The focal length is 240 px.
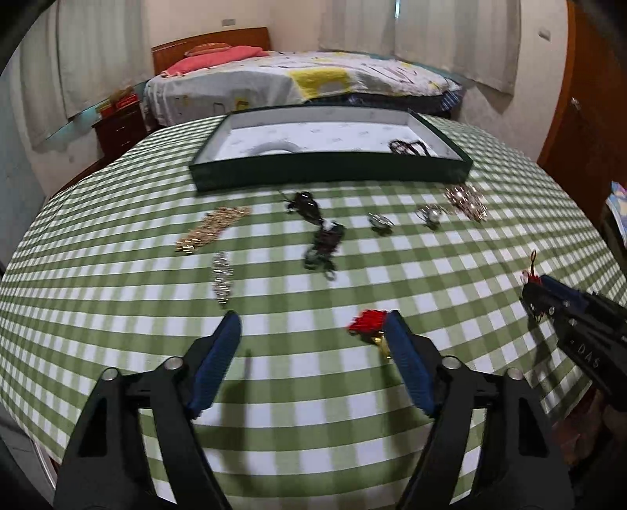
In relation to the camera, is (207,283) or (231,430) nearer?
(231,430)

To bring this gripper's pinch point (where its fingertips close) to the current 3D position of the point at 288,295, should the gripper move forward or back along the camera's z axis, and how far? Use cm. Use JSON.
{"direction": "forward", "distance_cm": 2.8}

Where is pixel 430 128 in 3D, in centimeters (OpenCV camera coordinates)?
(18.5, -19.8, 31.4)

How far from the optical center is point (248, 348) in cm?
13.3

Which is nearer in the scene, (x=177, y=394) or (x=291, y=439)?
(x=177, y=394)

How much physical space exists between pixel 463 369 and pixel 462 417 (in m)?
0.022

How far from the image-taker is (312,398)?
0.375ft

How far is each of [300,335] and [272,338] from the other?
0.017 meters

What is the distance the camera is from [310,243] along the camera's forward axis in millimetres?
190

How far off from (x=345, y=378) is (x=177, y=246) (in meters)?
0.170

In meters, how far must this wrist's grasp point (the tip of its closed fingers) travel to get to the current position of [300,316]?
0.020

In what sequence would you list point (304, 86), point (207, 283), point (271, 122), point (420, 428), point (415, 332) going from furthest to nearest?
point (304, 86) → point (271, 122) → point (207, 283) → point (415, 332) → point (420, 428)

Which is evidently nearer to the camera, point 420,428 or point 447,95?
point 420,428

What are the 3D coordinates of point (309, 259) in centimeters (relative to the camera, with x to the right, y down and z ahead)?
(-0.3, 0.4, 17.5)

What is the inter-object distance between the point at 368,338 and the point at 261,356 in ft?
0.213

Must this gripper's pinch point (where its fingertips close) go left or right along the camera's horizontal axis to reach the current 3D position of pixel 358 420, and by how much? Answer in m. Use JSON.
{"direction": "right", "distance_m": 0.024}

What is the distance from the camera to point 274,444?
9.6 cm

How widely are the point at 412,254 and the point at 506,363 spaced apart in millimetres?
115

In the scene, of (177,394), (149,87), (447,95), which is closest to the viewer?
(177,394)

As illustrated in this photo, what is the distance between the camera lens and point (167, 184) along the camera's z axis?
0.261m

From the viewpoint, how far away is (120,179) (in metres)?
0.287

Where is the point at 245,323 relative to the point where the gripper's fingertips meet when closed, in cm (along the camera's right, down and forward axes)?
(-4.3, 0.9, 1.4)

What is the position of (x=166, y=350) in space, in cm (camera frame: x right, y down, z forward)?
(-9.6, 6.4, 12.8)

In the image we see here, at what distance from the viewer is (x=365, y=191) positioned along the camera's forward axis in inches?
9.37

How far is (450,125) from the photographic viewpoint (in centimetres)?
46.8

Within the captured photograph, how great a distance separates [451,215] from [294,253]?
0.163 meters

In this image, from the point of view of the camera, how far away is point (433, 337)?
0.444ft
